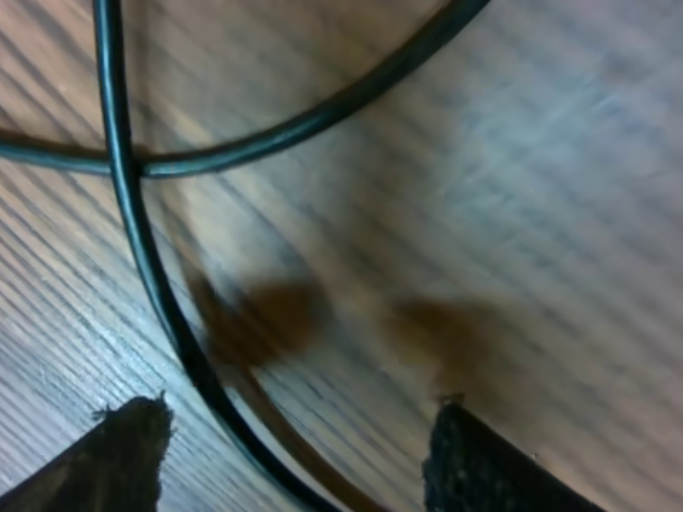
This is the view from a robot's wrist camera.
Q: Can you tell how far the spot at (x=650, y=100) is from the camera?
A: 8.5 cm
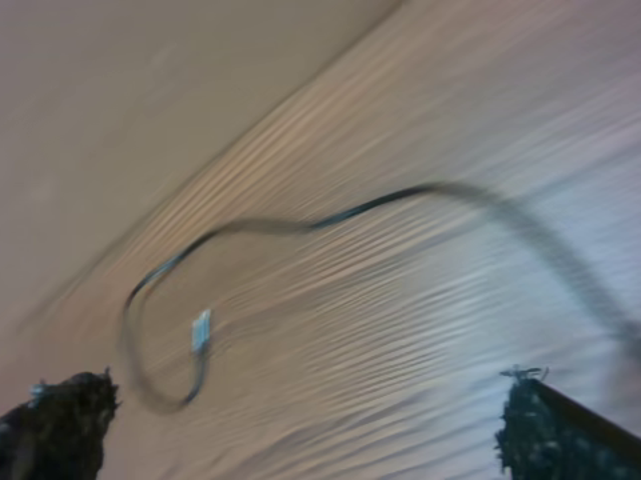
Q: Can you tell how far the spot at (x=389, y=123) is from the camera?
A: 31.0 cm
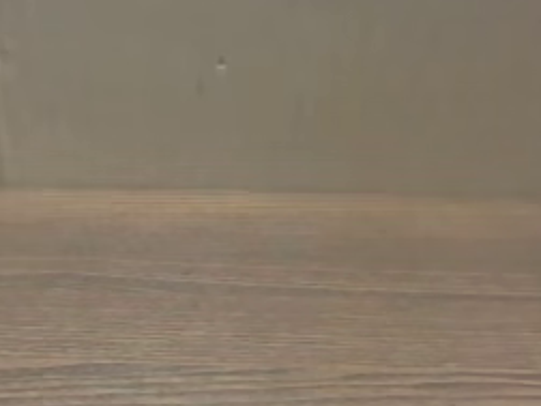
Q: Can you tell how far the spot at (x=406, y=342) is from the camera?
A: 43.4 cm
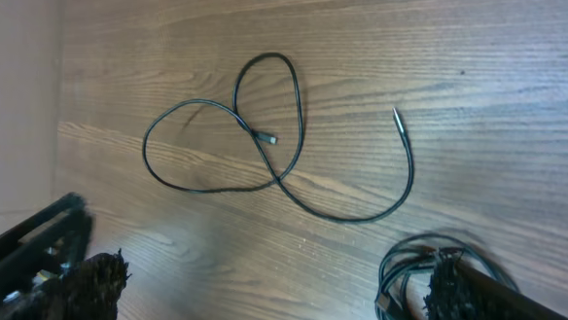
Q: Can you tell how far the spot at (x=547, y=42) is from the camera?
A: 27.0 cm
